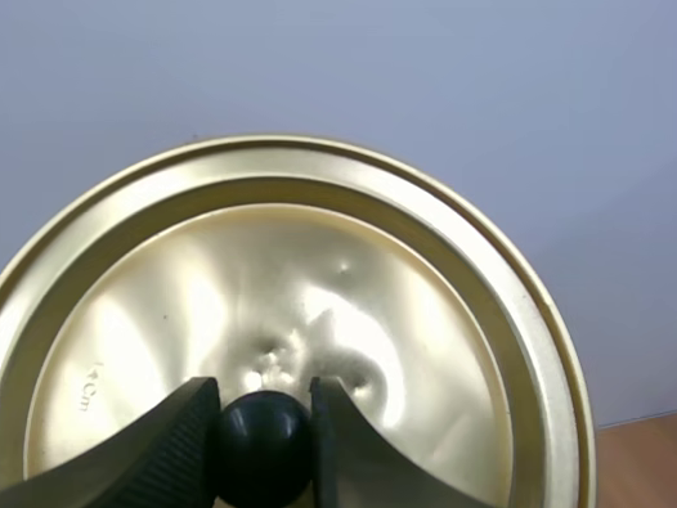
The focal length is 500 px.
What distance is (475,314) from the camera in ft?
0.495

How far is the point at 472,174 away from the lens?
0.327 meters

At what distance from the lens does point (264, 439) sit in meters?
0.112

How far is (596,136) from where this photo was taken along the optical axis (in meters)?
0.341

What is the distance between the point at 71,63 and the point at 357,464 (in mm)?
236

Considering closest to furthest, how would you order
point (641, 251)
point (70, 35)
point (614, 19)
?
1. point (70, 35)
2. point (614, 19)
3. point (641, 251)

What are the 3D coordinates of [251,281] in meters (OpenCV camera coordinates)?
(-0.026, 0.008, 0.150)

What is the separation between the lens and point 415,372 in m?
0.148

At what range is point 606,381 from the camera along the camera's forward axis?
55.4 cm

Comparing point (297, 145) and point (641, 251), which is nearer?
point (297, 145)

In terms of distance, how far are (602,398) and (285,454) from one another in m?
0.571

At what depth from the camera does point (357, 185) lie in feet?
0.487

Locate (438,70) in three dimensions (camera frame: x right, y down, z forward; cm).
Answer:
(5.4, -9.9, 27.6)

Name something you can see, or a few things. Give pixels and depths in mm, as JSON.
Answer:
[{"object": "lid", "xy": [285, 300], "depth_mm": 150}]

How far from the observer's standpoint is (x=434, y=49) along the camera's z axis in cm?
26.8

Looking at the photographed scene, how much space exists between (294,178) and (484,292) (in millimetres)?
65

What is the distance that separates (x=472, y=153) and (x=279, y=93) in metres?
0.129

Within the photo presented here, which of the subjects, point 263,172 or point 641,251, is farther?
point 641,251
